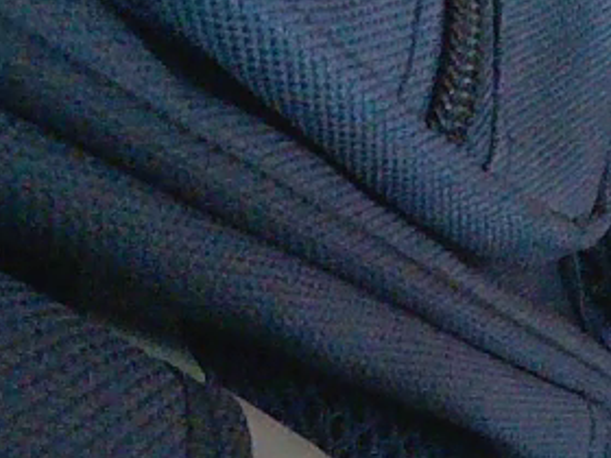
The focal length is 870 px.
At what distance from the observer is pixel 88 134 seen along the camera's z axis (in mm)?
93

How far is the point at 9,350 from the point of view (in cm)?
6.7

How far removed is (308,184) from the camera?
0.330ft

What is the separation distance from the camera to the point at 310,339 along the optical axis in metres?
0.098

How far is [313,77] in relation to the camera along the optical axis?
3.90 inches

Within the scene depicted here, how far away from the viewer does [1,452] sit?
0.204ft

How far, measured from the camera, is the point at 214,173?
0.314 ft

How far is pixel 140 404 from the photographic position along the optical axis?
0.232ft

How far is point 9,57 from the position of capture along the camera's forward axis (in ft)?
0.292
